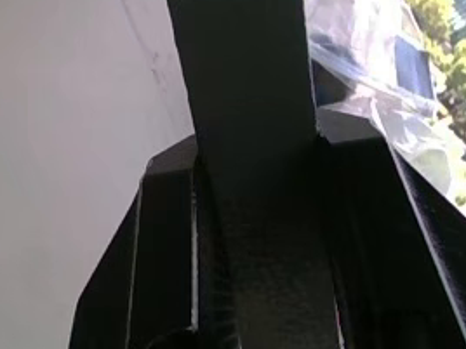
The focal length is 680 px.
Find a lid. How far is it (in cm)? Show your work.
Location: (247, 146)
Edge pixels: (195, 129), (315, 109)
Apparent size = sqrt((315 - 195)**2 + (129 - 109)**2) = 122 px
Physical size ~ 1.5 cm
Depth = focal length * physical size / apparent size = 680 * 1.5 / 122 = 8.4 cm
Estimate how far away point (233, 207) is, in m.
0.087
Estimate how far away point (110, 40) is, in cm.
35.7
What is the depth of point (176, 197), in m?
0.081
